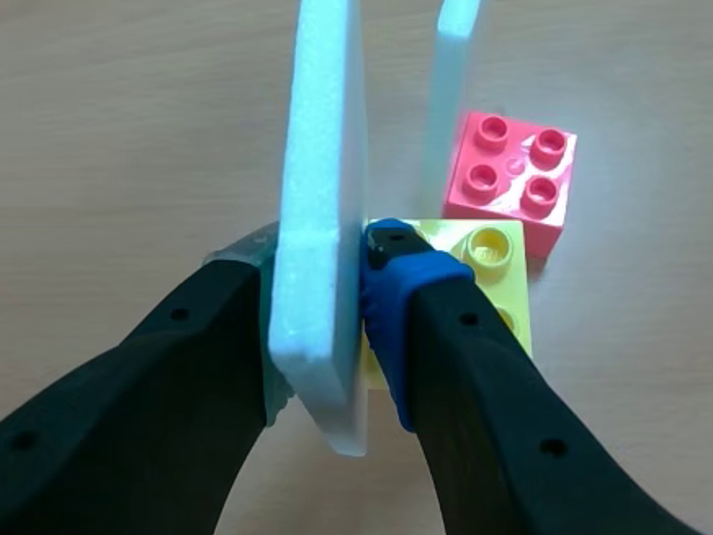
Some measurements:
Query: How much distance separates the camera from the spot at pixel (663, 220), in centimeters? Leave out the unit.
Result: 19.6
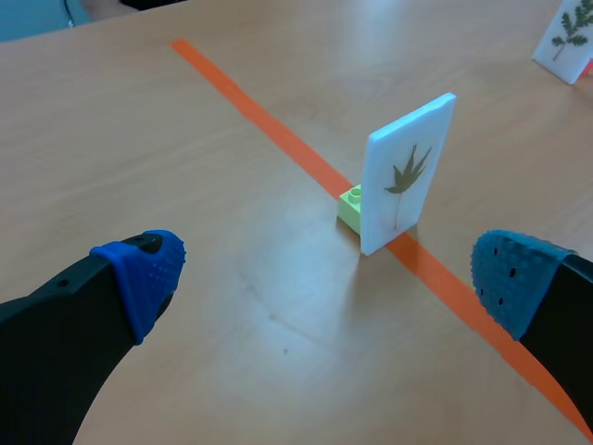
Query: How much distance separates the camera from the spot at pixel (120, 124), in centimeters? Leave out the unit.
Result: 29.3
